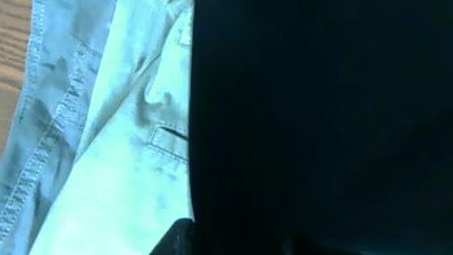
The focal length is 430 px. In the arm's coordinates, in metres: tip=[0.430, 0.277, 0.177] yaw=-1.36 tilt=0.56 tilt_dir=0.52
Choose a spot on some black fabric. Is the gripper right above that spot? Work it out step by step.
Black fabric: at (421, 89)
Spot straight below the gripper: (285, 168)
Gap right in the picture ≈ 0.078 m
Gap up in the picture ≈ 0.047 m
Picture right, in the arm's axes = (cos(yaw), sin(yaw)) = (cos(-1.36), sin(-1.36)) = (0.209, -0.978)
Picture up, in the arm's axes = (-sin(yaw), cos(yaw)) = (0.978, 0.209)
Move = gap right * picture right + gap up * picture up = 0.078 * (0.209, -0.978) + 0.047 * (0.978, 0.209) = (0.062, -0.066) m
New position = tip + move = (0.430, 0.277) + (0.062, -0.066) = (0.492, 0.211) m
Distance to move = sqrt(0.062^2 + (-0.066)^2) = 0.091 m
Lined up (within 0.02 m)? 0.091 >= 0.02, so no
